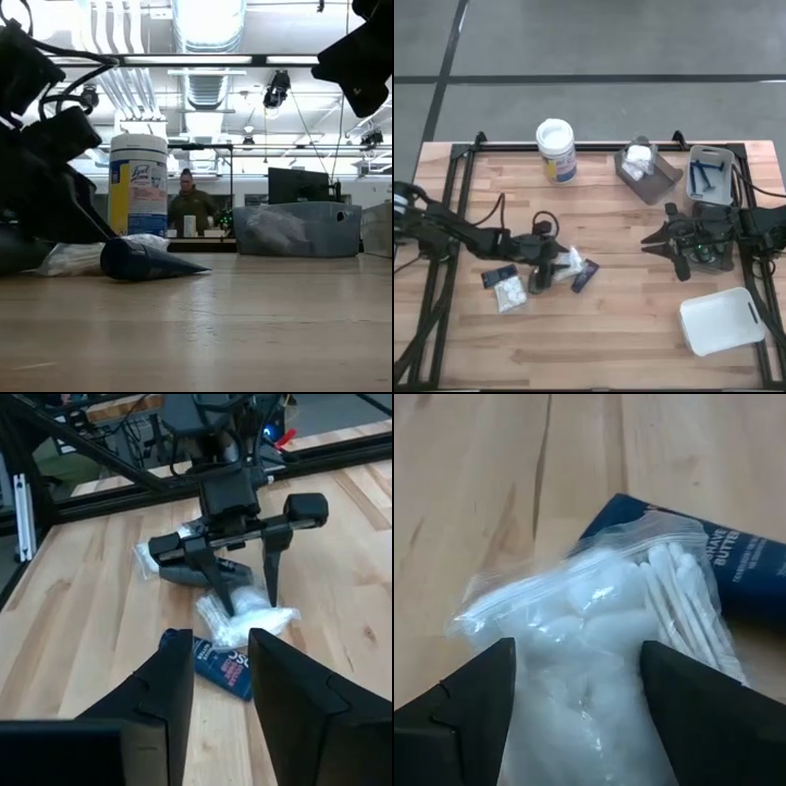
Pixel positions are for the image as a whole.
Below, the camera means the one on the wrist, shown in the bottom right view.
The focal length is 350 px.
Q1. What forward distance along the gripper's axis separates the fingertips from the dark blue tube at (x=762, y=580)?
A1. 1.4cm more.

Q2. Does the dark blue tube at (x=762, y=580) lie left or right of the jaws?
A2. Right, no doubt.

